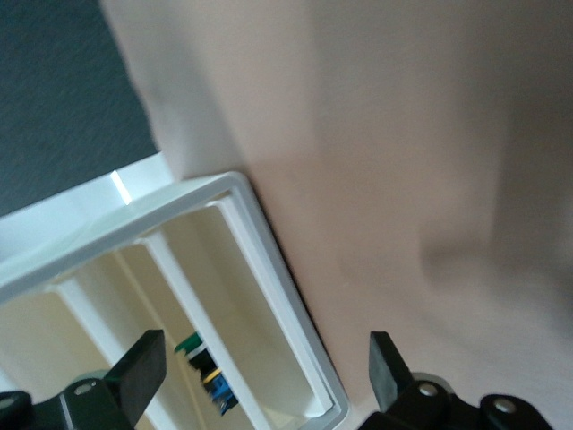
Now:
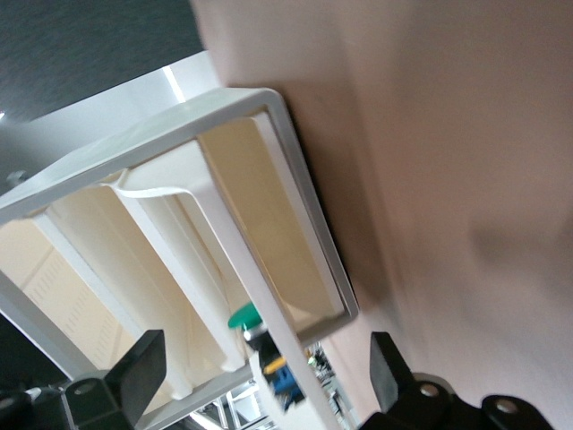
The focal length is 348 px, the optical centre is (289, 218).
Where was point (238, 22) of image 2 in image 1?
[196, 117]
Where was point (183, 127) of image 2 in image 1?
[144, 217]
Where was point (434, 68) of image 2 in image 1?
[423, 122]
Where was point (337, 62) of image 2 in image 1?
[310, 135]
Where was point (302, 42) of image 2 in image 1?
[268, 123]
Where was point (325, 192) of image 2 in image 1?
[299, 272]
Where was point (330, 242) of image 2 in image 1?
[309, 327]
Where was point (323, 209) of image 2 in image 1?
[298, 292]
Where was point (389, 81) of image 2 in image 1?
[372, 144]
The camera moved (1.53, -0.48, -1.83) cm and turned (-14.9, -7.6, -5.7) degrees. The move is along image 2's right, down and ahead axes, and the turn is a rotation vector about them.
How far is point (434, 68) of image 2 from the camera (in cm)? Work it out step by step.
Match in image 1: (423, 122)
Lens distortion: small
With the camera's turn undone = (423, 122) rotated by (14.9, 7.6, 5.7) degrees = (515, 23)
Shift in x = 515 - 434 = 81 px
Pixels from centre = 515 - 289 = 226 px
Depth = (focal length * move right - pixels from centre * move ahead) / shift = (348 * 1.53 - 226 * (-1.83)) / 81 = (532.44 - (-413.58)) / 81 = 946.02 / 81 = 11.7 cm
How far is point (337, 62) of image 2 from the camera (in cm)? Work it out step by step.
Match in image 1: (310, 135)
Lens distortion: small
With the camera's turn undone = (310, 135) rotated by (14.9, 7.6, 5.7) degrees = (376, 33)
Shift in x = 376 - 337 = 39 px
Pixels from centre = 376 - 289 = 87 px
Depth = (focal length * move right - pixels from centre * move ahead) / shift = (348 * 1.53 - 87 * (-1.83)) / 39 = (532.44 - (-159.21)) / 39 = 691.65 / 39 = 17.7 cm
